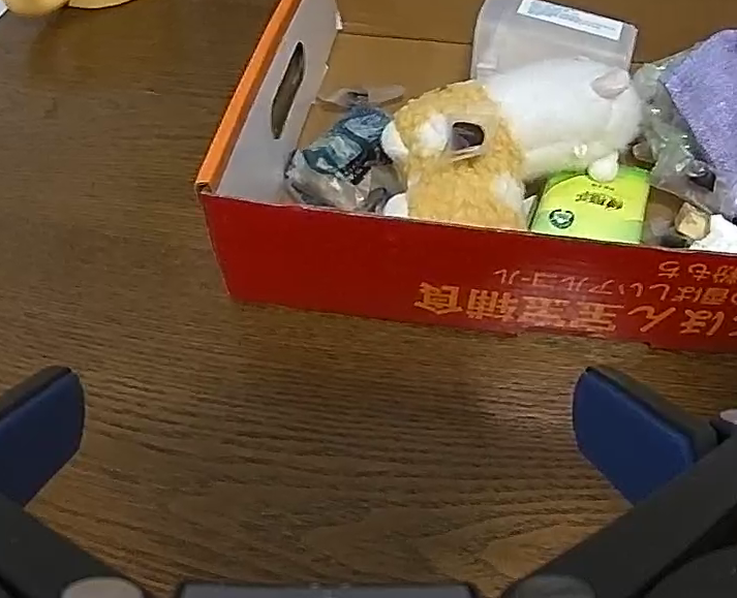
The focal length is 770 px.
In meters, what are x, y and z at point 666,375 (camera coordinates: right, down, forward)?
(0.129, 0.036, 0.319)

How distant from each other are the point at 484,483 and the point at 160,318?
0.162m

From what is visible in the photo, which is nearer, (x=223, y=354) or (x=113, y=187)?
(x=223, y=354)

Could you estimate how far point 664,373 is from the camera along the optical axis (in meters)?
0.319

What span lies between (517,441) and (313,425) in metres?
0.082

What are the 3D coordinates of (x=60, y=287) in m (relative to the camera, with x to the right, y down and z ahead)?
(-0.151, -0.003, 0.359)

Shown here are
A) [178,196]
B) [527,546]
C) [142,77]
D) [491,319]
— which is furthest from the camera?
[142,77]

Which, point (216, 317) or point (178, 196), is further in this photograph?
point (178, 196)

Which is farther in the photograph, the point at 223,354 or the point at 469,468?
the point at 223,354

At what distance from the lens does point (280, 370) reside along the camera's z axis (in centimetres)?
33.0

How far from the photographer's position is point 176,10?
0.514m

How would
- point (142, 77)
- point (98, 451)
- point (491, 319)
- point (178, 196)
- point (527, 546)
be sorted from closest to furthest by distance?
point (527, 546) → point (98, 451) → point (491, 319) → point (178, 196) → point (142, 77)

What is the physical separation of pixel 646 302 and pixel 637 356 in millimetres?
37

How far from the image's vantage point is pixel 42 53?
1.603 feet

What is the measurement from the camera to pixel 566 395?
31.7 cm

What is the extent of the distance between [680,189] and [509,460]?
0.515ft

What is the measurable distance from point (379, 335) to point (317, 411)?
4.6 centimetres

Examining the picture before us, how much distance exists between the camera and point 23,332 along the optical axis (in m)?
0.343

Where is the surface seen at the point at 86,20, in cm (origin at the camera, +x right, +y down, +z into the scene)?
(-20.7, -20.1, 51.2)

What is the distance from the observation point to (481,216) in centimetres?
31.0

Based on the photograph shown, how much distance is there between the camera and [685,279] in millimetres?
284

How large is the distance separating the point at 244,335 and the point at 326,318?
3.7 centimetres

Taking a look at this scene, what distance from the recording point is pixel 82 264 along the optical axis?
0.368 meters
